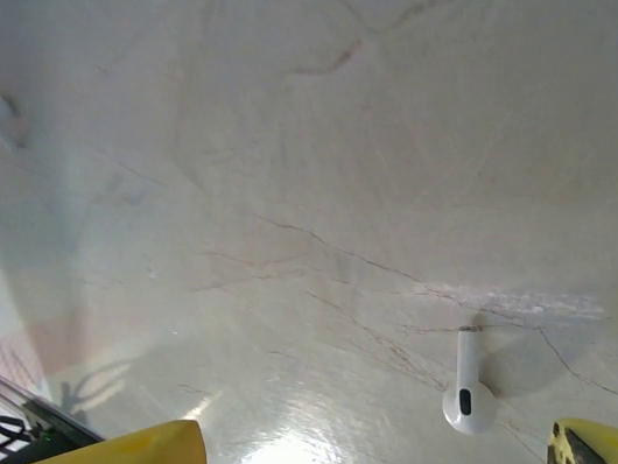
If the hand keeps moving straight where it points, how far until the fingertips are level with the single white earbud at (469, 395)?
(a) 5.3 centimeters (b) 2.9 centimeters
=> b
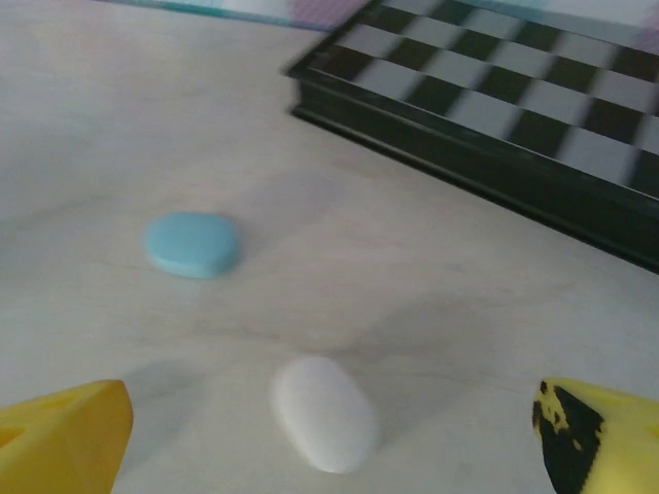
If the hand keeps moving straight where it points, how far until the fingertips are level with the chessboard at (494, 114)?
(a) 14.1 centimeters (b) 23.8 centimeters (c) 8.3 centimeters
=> b
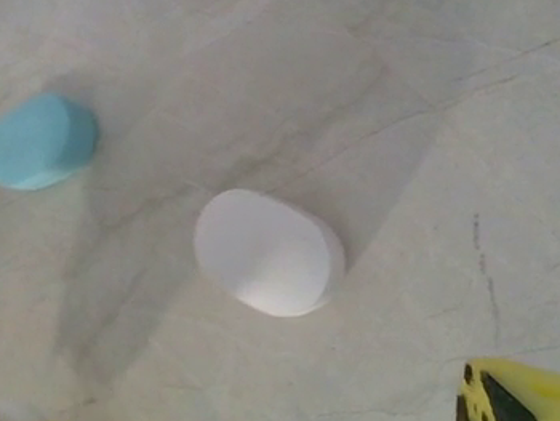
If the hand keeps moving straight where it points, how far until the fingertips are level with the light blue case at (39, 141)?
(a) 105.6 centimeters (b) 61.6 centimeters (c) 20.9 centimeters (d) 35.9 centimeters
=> c
